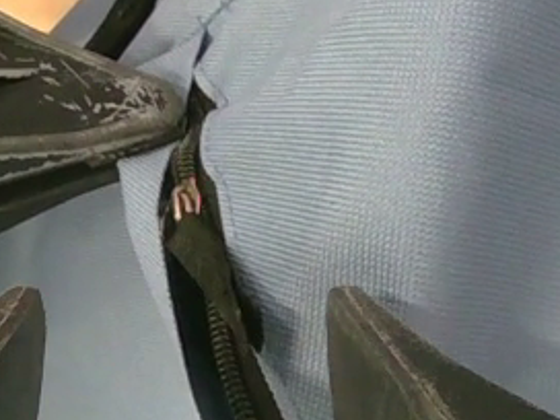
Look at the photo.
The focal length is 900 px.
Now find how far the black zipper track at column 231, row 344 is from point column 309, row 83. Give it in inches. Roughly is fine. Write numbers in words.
two inches
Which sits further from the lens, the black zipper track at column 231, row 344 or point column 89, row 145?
point column 89, row 145
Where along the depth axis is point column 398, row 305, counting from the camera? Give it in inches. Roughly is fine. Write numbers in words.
six inches
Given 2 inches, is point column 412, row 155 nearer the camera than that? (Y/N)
N
